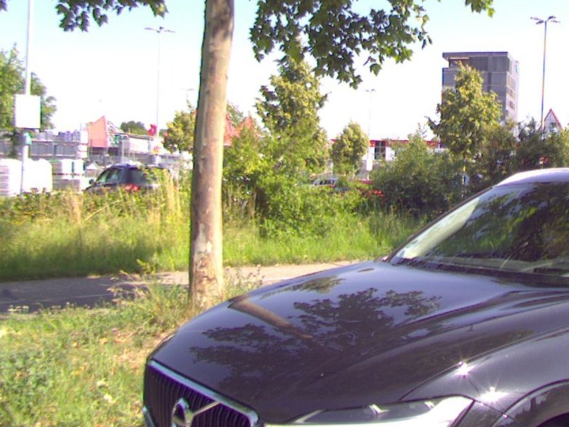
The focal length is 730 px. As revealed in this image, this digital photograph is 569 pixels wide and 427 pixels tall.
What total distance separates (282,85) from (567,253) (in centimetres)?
1954

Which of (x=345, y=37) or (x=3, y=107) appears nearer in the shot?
(x=345, y=37)

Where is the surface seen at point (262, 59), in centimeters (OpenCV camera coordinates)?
(-27, -210, 1042)

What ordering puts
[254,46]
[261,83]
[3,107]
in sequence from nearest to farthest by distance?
[254,46] → [261,83] → [3,107]

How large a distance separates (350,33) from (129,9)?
248 centimetres

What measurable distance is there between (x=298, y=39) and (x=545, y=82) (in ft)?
135

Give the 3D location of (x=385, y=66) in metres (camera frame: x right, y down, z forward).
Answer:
(1.28, -1.78, 9.07)

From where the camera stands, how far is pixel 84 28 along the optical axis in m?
9.56

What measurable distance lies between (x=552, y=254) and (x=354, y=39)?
497cm

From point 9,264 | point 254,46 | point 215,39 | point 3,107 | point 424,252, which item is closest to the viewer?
point 424,252

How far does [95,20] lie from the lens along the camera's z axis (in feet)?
31.5

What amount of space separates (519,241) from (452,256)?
0.87 meters

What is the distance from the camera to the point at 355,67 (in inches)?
357

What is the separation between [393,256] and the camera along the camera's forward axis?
4012 millimetres

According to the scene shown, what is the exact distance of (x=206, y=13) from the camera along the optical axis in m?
6.11

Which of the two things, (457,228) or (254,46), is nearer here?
(457,228)

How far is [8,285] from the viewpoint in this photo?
36.3ft

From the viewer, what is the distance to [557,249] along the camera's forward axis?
426 cm

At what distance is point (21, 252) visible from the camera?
11848mm

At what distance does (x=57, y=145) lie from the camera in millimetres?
70172

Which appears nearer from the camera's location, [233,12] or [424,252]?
[424,252]

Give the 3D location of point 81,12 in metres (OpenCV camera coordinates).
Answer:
(-2.42, -2.37, 9.39)

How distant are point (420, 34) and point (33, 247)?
7.83 m
